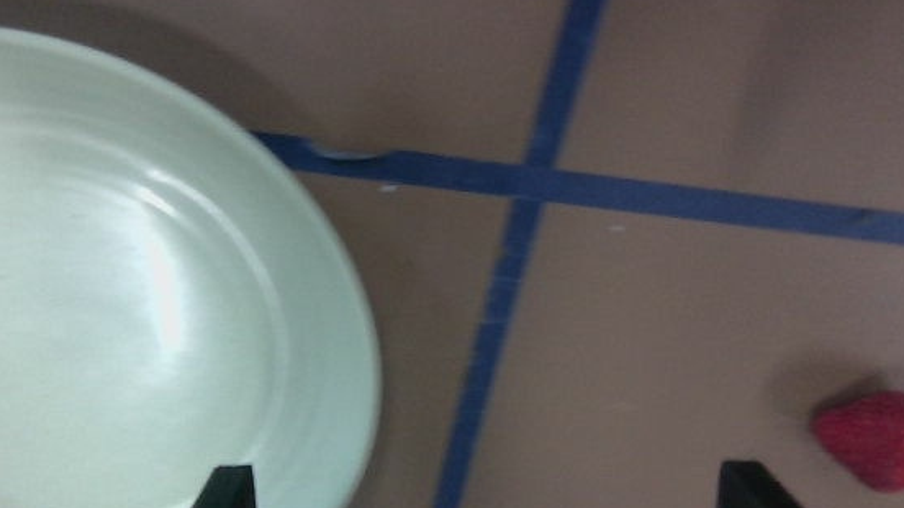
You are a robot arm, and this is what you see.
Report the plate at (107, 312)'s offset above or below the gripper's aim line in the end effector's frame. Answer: 0.8 inches up
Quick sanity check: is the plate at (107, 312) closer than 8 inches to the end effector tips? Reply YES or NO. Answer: YES
